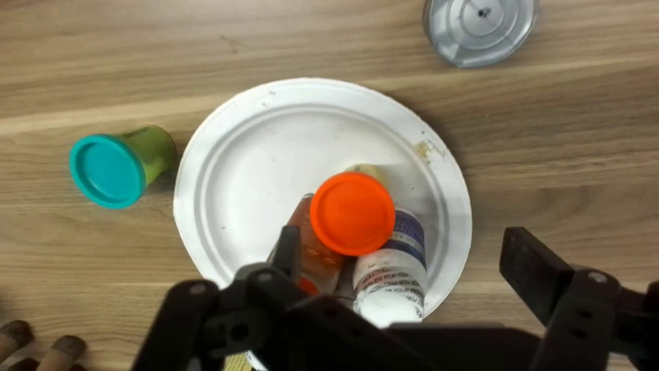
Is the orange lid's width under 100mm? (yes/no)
yes

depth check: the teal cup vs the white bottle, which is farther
teal cup

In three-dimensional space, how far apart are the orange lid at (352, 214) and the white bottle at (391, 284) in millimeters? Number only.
46

